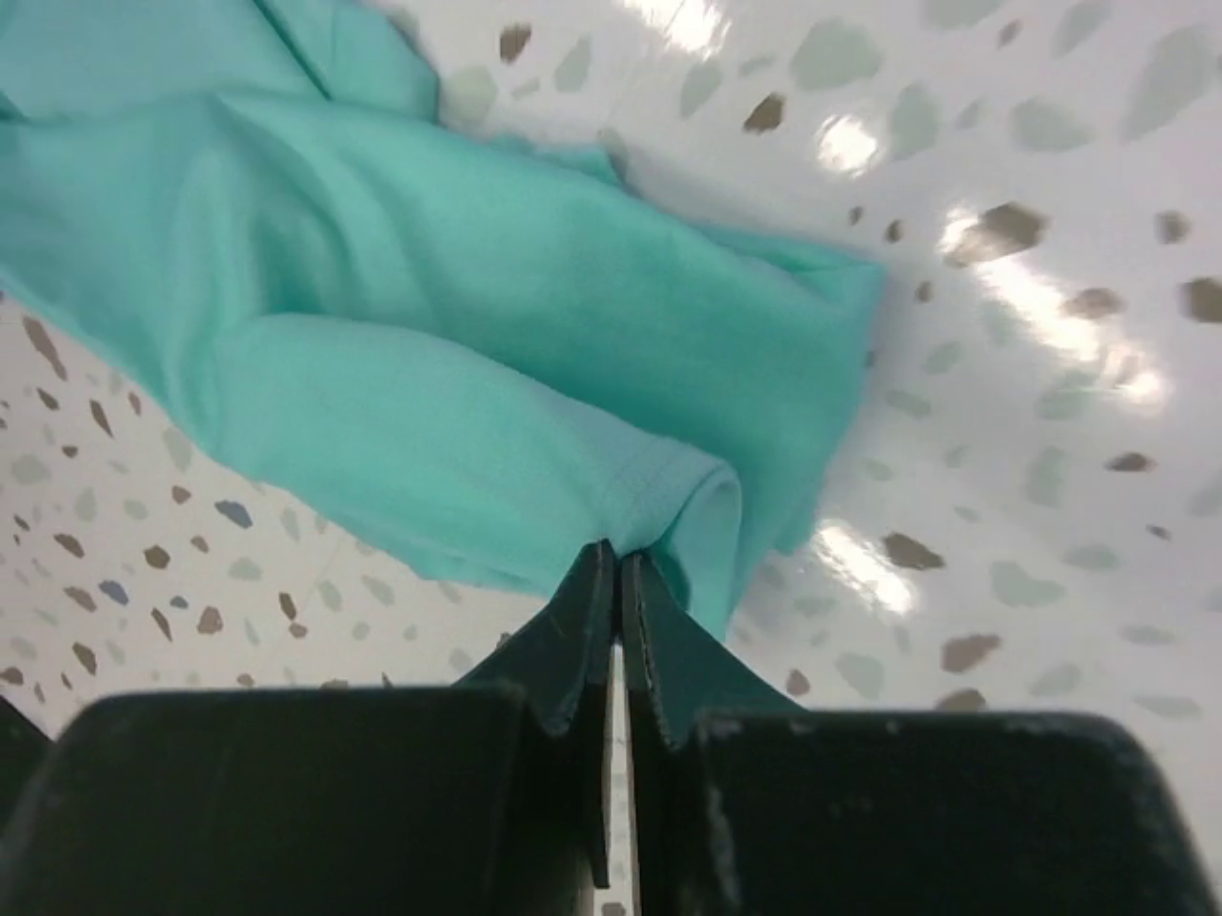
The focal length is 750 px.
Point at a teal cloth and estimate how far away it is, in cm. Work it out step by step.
Pixel: (231, 123)
Edge pixels: (290, 490), (469, 139)
Span in the image = sqrt((469 - 290)^2 + (490 - 139)^2) = 394 px
Real span ≈ 12.0 cm
Depth = focal length * real span / span in the image = 750 * 12.0 / 394 = 22.8 cm
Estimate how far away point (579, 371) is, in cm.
23.8
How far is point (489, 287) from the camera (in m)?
0.239
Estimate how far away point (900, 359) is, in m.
0.227
